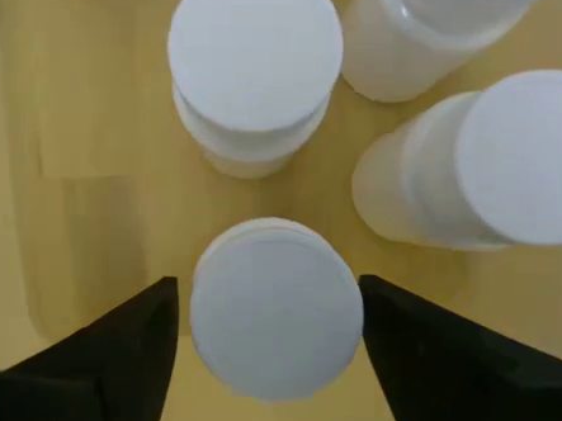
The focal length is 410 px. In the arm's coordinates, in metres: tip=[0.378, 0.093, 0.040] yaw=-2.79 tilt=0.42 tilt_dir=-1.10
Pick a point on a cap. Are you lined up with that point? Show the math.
Cap: pixel (543, 147)
Where the gripper would land: (273, 295)
Error right in the image ≈ 0.053 m
Error up in the image ≈ 0.032 m
Image right, in the arm's axes = (cos(yaw), sin(yaw)) = (cos(-2.79), sin(-2.79)) = (-0.939, -0.344)
Image up, in the arm's axes = (-sin(yaw), cos(yaw)) = (0.344, -0.939)
Move = error right × image right + error up × image up = 0.053 × (-0.939, -0.344) + 0.032 × (0.344, -0.939) = (-0.039, -0.048) m
New position = tip + move = (0.378, 0.093) + (-0.039, -0.048) = (0.339, 0.045) m
Length of the move = √((-0.039)² + (-0.048)²) = 0.062 m
Lined up (within 0.02 m)? 0.062 ≥ 0.02, so no
